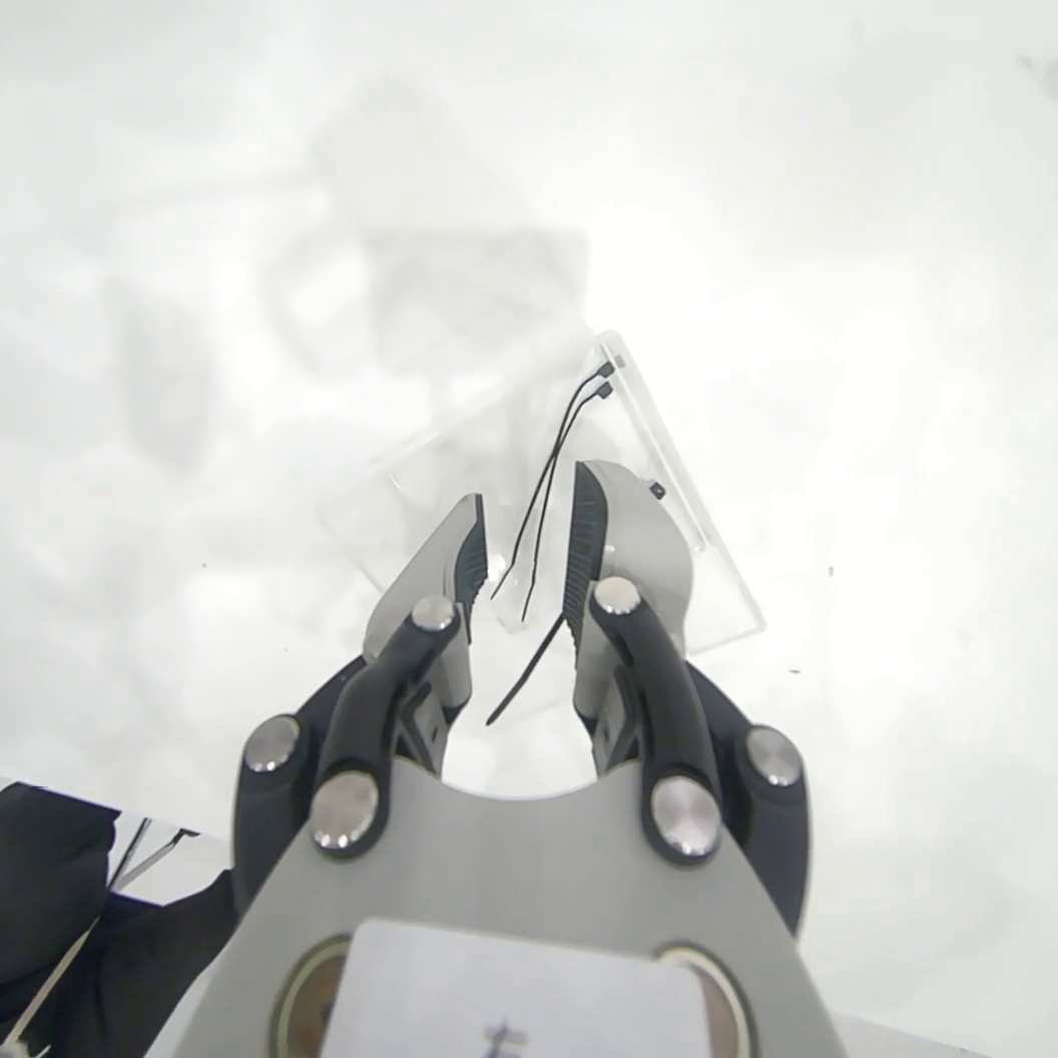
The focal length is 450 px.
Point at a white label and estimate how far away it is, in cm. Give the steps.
Location: (421, 990)
Edge pixels: (340, 988), (700, 988)
Size in the image = 700 - 340 = 360 px
Physical size ≈ 3.8 cm
Distance from the camera = focal length · physical size / size in the image = 450 · 3.8 / 360 = 4.8 cm
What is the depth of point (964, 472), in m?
0.145
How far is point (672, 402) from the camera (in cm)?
14.4
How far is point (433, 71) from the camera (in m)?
0.117
